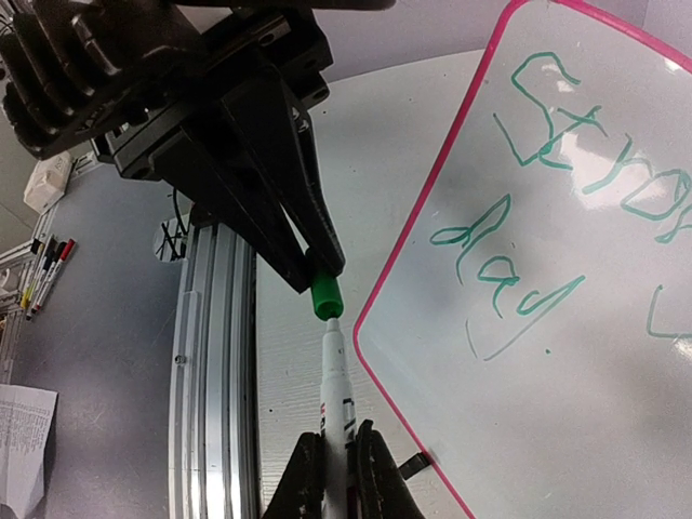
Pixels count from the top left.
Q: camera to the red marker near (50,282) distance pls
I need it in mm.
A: The depth is 523 millimetres.
